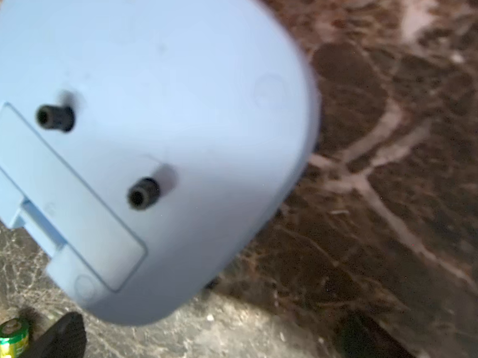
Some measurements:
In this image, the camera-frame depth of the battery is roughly 13.1 centimetres.
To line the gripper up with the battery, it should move 9.5 centimetres to the left and 3.7 centimetres down.
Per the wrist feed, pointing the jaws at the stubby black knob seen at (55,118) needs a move up.
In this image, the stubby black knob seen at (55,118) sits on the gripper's left.
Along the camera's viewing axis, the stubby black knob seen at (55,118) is 6.9 centimetres out.
